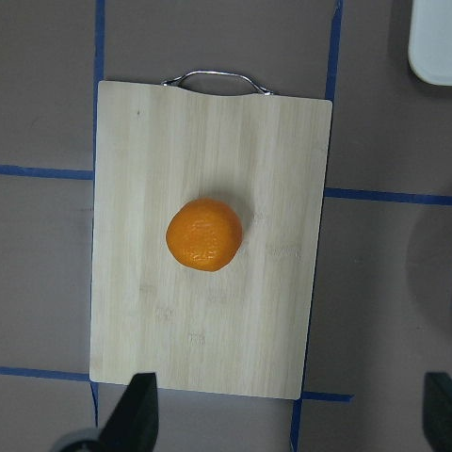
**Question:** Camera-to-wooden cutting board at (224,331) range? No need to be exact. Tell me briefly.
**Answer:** About 48 cm.

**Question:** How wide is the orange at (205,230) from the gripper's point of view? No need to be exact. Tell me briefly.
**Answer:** 7 cm

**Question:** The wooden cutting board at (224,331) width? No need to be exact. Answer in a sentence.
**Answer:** It measures about 24 cm.

